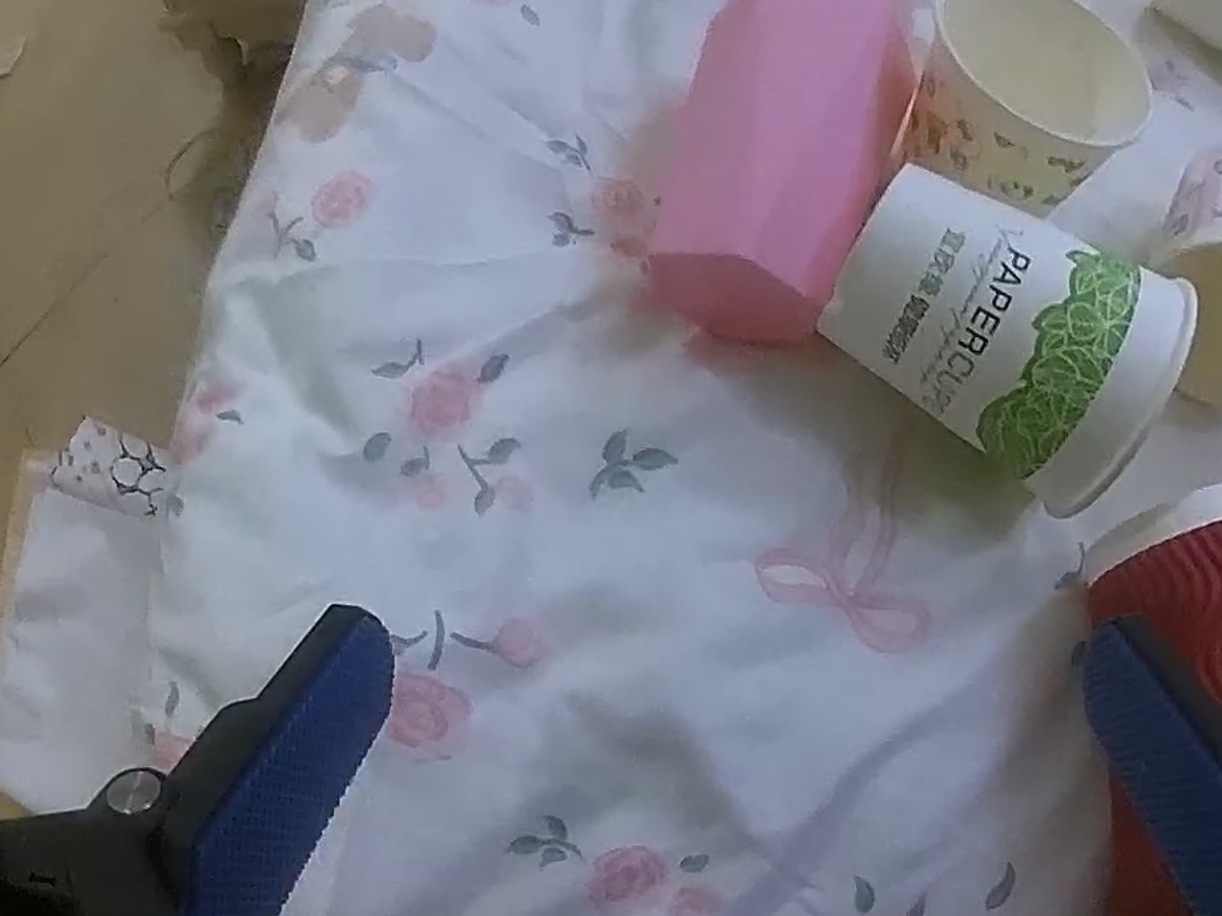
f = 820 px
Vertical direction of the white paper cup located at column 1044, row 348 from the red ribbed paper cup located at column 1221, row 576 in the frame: up
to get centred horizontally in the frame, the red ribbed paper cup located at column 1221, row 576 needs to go left.
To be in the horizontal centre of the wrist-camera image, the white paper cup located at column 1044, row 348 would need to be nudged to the left.
